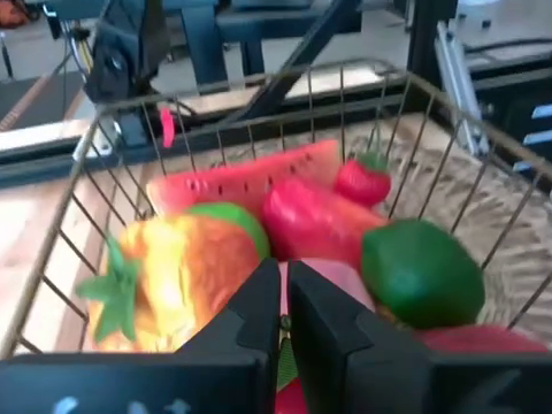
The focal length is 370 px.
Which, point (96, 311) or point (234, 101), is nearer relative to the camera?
point (96, 311)

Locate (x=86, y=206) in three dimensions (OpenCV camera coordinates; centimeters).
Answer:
(-20.7, -0.1, 39.1)

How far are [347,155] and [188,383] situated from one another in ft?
1.319

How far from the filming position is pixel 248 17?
2.453 ft

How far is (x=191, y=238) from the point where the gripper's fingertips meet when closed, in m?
0.050

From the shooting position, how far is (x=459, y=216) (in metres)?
0.315

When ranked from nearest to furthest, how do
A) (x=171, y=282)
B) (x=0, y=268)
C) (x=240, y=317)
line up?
(x=240, y=317), (x=171, y=282), (x=0, y=268)

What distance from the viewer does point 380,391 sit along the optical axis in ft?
0.155

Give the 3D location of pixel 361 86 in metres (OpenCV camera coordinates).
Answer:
(0.115, -0.163, 0.514)

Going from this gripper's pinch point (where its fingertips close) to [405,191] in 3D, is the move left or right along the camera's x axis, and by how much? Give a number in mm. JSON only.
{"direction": "right", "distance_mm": 118}

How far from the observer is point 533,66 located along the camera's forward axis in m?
0.521

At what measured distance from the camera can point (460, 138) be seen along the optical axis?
1.387ft

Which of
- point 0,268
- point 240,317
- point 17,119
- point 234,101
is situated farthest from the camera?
point 17,119

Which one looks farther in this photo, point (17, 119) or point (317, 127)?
point (17, 119)

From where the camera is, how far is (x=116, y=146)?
43.9 cm

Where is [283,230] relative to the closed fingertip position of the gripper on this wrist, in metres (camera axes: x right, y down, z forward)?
(0.002, -0.005, 0.133)

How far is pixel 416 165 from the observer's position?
387 millimetres

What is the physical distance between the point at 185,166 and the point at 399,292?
1.059 feet

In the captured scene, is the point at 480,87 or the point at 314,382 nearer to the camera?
the point at 314,382

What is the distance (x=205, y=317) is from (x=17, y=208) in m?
0.383

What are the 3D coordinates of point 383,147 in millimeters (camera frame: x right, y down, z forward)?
(118, -66, 424)

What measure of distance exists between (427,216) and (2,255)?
39.8 cm

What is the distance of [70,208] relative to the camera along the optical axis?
0.392m

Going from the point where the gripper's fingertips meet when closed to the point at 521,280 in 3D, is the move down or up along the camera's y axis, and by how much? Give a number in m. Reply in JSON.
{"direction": "down", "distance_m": 0.031}

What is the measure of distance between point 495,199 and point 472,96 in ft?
0.471

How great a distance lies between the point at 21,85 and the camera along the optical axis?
312.4cm

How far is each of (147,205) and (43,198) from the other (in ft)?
0.448
